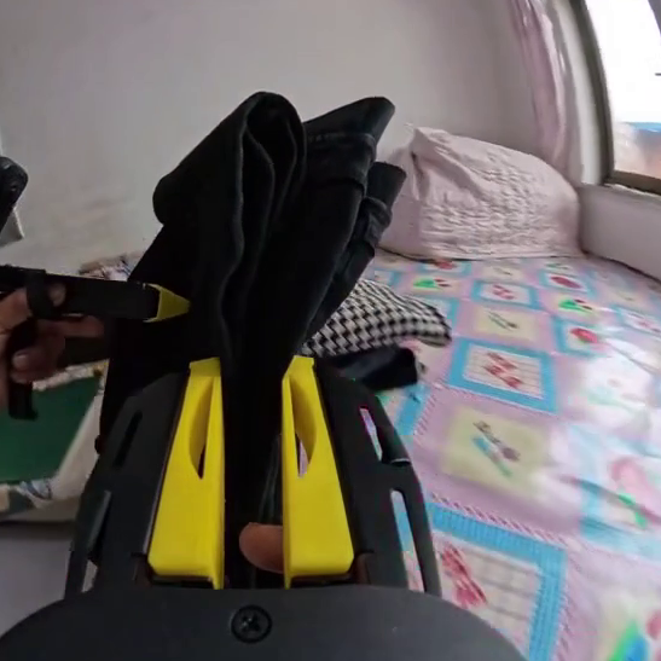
Compute the depth of pixel (123, 237) in camera coordinates. In inches, please. Roughly is fine. Tell me briefly.

It's 65 inches away.

Give me the range from the camera to pixel (403, 411). In inches, please. Roughly is fine. Tell me briefly.

The camera is 22 inches from pixel (403, 411).

What depth does the camera see pixel (537, 203) at? In inches, please. Roughly is fine. Tell me briefly.

58 inches, roughly.

Give the depth of pixel (514, 497) relative to the camera. In inches, please. Roughly is fine. Tell me briefly.

It's 15 inches away.

Say the depth of pixel (458, 586). In inches, please. Roughly is fine. Tell me briefly.

The depth is 11 inches.

the depth at pixel (534, 479)? In inches, please. Roughly is fine. Tell me briefly.

Depth: 16 inches.

